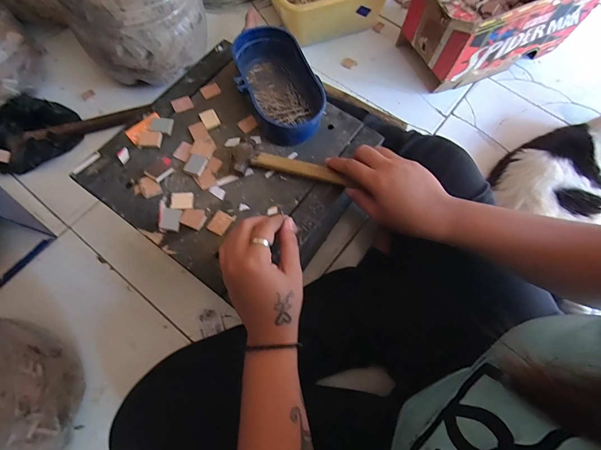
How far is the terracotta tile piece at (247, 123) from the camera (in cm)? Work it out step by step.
Endpoints: (239, 129), (255, 118)
Actual span ≈ 2.4 cm
Span in pixels = √((255 − 239)² + (129 − 118)²) = 19 px
Focal length ≈ 320 px
Depth = focal length × actual span / span in pixels = 320 × 2.4 / 19 = 40.4 cm
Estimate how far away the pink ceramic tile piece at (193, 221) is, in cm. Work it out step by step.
Endpoints: (180, 219), (206, 219)
Actual span ≈ 3.0 cm
Span in pixels = 206 − 180 = 26 px
Depth = focal length × actual span / span in pixels = 320 × 3.0 / 26 = 36.9 cm
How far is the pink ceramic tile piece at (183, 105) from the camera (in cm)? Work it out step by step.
Endpoints: (172, 107), (191, 101)
Actual span ≈ 2.6 cm
Span in pixels = √((191 − 172)² + (107 − 101)²) = 20 px
Depth = focal length × actual span / span in pixels = 320 × 2.6 / 20 = 41.6 cm
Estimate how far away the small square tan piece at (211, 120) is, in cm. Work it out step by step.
Endpoints: (205, 110), (214, 128)
Actual span ≈ 2.6 cm
Span in pixels = √((214 − 205)² + (128 − 110)²) = 20 px
Depth = focal length × actual span / span in pixels = 320 × 2.6 / 20 = 41.6 cm
